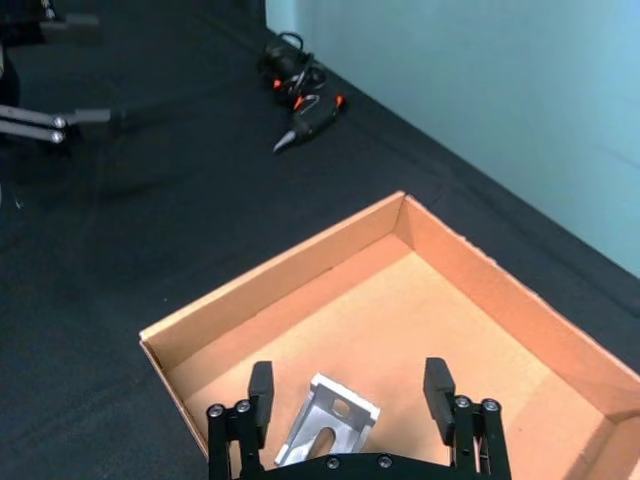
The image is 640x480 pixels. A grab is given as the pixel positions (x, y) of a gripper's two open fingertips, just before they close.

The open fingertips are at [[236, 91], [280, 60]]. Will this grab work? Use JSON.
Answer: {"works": false, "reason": "off_balance"}

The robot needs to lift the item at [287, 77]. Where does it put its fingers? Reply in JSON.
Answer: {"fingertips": [[263, 92], [341, 82]]}

